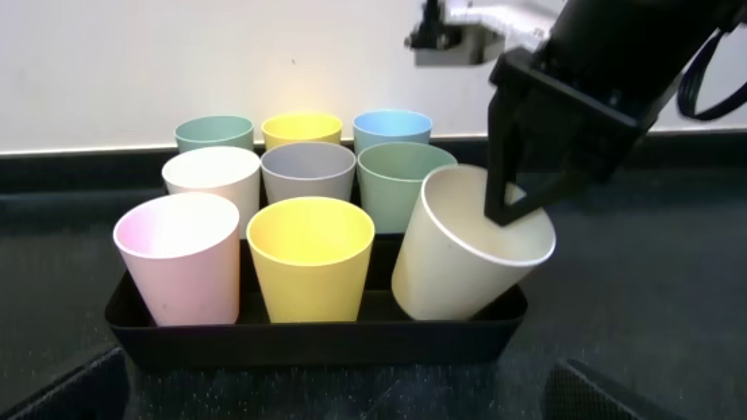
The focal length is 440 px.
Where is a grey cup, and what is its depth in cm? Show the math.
Pixel: (323, 164)
Endpoints: (263, 173), (354, 170)
Size in pixels = sqrt((354 - 263)^2 + (173 - 170)^2) = 91 px
Actual size: about 7.0 cm
Depth = focal length * actual size / size in pixels = 440 * 7.0 / 91 = 33.8 cm
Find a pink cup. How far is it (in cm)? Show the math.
Pixel: (176, 231)
Endpoints: (176, 195), (176, 324)
Size in pixels = 324 - 195 = 129 px
Actual size: about 8.6 cm
Depth = focal length * actual size / size in pixels = 440 * 8.6 / 129 = 29.3 cm
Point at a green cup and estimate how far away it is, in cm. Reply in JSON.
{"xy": [395, 164], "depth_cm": 36.0}
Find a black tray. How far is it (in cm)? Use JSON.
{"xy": [385, 339], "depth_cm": 27.0}
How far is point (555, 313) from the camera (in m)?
0.325
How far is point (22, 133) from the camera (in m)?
0.485
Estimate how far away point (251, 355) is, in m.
0.279
